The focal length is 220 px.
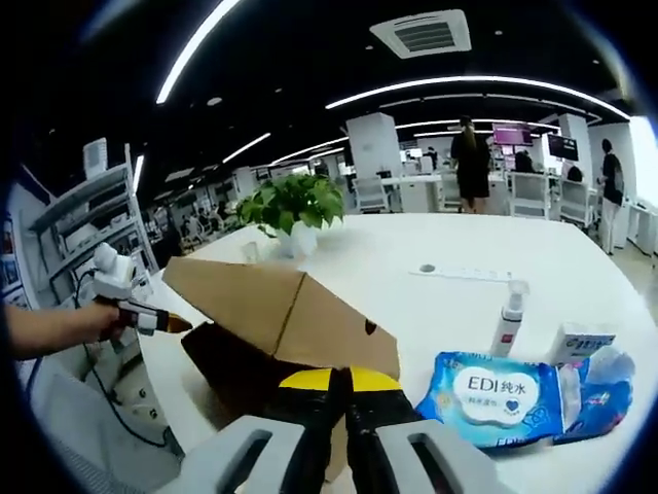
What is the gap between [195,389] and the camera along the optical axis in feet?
0.896

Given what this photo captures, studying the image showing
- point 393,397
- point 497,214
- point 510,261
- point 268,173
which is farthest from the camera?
point 268,173

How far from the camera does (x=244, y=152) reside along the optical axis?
17.032 ft

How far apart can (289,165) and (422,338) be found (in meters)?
6.155

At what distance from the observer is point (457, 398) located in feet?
0.565

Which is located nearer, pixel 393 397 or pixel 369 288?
pixel 393 397

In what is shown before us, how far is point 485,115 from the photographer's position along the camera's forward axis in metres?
3.683

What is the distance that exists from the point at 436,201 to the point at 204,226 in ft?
17.670

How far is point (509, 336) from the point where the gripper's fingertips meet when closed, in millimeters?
214

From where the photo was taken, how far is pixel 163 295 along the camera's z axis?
2.341ft

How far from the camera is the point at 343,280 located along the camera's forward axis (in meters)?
0.547

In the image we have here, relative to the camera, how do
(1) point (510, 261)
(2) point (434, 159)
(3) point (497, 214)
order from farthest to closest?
(2) point (434, 159) → (3) point (497, 214) → (1) point (510, 261)

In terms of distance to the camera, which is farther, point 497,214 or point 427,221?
point 497,214

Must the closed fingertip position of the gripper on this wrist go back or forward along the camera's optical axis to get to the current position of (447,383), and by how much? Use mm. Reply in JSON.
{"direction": "forward", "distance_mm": 66}

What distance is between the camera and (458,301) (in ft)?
1.224

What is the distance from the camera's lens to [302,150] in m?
5.348

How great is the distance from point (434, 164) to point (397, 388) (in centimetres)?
599.3

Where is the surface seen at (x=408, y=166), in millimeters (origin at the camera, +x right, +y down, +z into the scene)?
(1765, -2472, 4892)

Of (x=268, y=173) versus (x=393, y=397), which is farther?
(x=268, y=173)

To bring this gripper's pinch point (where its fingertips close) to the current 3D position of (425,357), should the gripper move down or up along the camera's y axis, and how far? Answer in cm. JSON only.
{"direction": "down", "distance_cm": 8.0}

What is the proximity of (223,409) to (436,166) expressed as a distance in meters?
5.980

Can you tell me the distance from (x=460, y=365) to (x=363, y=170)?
5.731m

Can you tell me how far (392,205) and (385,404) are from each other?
11.989 ft

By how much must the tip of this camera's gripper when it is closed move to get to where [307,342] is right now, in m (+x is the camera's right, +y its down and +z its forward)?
(-0.025, -0.020, -0.034)

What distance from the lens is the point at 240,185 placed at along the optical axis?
5433 millimetres

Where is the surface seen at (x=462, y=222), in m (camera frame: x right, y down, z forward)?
(0.511, -0.172, 0.788)

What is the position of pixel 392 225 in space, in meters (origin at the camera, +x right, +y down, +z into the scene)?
(0.231, -0.166, 0.907)
